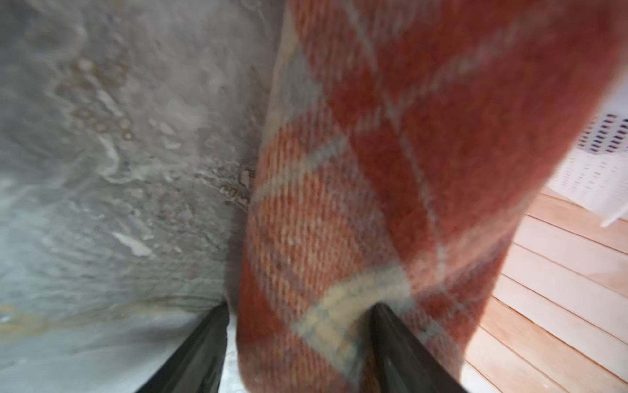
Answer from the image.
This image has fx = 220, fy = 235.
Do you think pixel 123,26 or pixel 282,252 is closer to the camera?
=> pixel 123,26
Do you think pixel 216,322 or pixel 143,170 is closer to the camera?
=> pixel 143,170
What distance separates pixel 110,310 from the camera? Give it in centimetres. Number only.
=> 6.7
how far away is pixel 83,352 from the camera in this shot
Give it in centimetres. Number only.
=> 6.7
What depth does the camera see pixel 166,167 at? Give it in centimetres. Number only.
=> 6.1
